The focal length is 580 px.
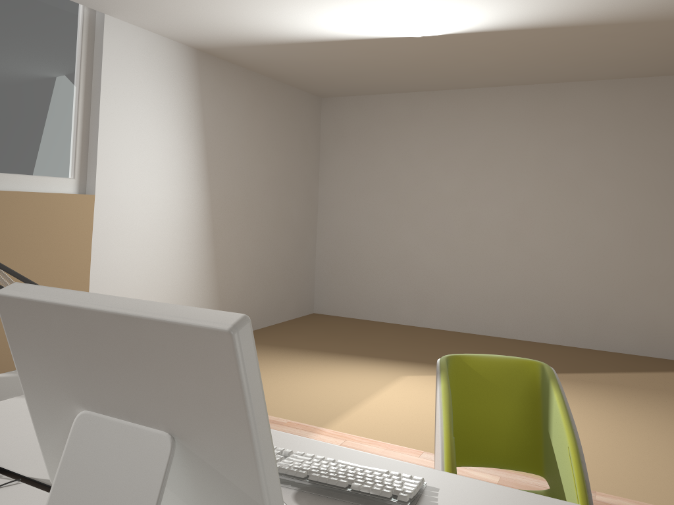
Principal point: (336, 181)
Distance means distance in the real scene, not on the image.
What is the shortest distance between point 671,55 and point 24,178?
5000 mm

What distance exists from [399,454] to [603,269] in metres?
3.48

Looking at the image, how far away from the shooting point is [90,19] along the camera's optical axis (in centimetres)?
422

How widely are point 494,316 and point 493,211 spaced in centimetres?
110

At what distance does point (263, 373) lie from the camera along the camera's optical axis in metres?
4.39

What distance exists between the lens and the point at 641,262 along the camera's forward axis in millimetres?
5460

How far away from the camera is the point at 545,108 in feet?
19.5

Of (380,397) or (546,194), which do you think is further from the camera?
(546,194)

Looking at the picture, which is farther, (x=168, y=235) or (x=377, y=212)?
(x=377, y=212)

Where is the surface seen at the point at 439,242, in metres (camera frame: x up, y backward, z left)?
(-0.68, -6.36, -1.12)

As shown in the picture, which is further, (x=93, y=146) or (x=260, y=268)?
(x=260, y=268)

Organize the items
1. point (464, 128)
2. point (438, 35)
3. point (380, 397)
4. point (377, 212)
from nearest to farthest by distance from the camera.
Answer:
point (380, 397) → point (438, 35) → point (464, 128) → point (377, 212)

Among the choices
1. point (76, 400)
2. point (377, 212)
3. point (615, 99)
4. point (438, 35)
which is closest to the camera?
point (76, 400)

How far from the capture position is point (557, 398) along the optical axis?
5.34 ft

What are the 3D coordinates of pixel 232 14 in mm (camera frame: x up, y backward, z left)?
(1191, -4147, 747)

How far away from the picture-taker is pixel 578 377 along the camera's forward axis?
459 centimetres

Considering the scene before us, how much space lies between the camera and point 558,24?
13.5 ft

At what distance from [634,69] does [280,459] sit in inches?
203

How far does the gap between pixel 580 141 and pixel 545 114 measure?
1.42 feet

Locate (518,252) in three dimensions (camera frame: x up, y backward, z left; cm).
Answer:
(-74, -597, -187)

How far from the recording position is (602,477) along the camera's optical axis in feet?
9.27

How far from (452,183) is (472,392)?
4.64 metres

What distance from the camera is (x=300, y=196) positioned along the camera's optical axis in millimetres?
6707
